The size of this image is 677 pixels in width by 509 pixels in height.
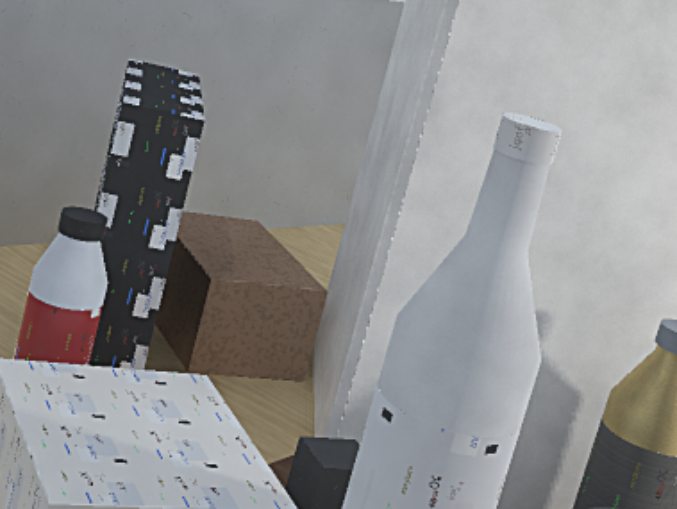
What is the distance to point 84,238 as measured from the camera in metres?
0.916

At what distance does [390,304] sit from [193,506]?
0.227 meters

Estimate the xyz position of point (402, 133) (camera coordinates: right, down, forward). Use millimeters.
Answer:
(42, -80, 944)

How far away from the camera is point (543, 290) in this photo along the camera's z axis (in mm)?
940

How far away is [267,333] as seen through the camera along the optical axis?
3.625 feet

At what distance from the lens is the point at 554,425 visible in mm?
968

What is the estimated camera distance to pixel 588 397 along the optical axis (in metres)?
0.962

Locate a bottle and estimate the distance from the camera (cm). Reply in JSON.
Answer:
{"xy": [66, 293], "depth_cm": 91.6}

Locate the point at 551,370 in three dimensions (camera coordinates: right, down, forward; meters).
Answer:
(0.140, 0.076, 0.956)

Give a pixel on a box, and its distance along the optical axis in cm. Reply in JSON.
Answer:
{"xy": [131, 488], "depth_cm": 76.9}

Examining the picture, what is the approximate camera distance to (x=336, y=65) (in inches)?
58.97

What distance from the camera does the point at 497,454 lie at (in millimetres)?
718

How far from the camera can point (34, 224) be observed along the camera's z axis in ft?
4.162
